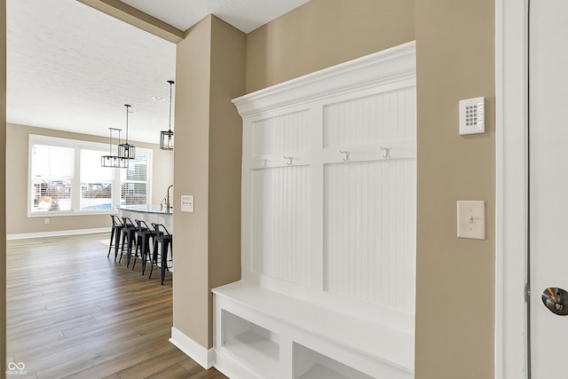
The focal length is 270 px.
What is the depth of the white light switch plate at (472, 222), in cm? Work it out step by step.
Opposite edges: (470, 200), (470, 239)
Actual size: about 14.6 cm
Size in the image = 239 - 200 = 39 px
Depth = focal length * actual size / size in the image = 270 * 14.6 / 39 = 101.1 cm
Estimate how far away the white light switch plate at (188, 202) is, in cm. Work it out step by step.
Opposite edges: (187, 195), (187, 212)
Actual size: about 14.9 cm
Size in the image = 212 - 195 = 17 px
Depth = focal length * actual size / size in the image = 270 * 14.9 / 17 = 236.6 cm
